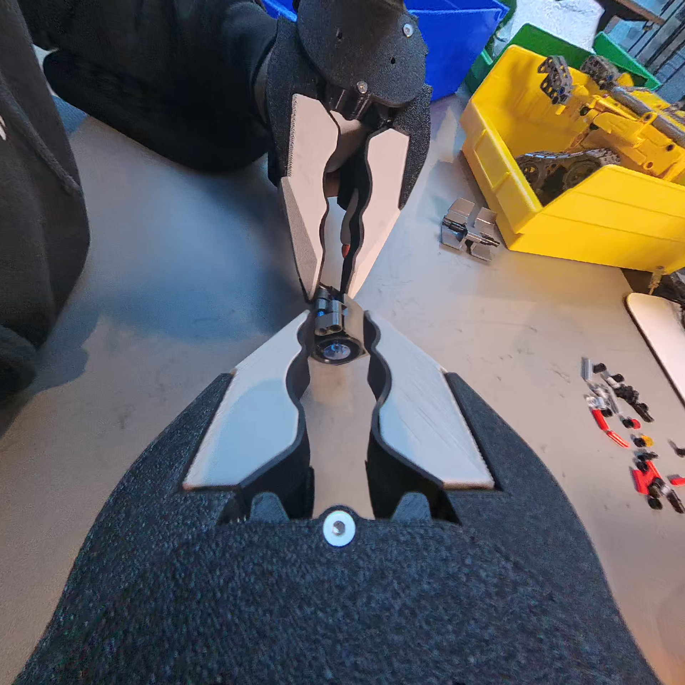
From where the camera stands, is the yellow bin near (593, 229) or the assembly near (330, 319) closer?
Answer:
assembly
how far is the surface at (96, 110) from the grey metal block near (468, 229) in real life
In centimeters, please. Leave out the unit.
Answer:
33.8
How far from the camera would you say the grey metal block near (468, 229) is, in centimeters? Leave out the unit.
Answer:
28.9
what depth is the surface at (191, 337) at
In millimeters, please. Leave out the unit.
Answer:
177
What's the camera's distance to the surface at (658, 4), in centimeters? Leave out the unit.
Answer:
340.1
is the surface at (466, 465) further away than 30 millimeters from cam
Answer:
Yep.
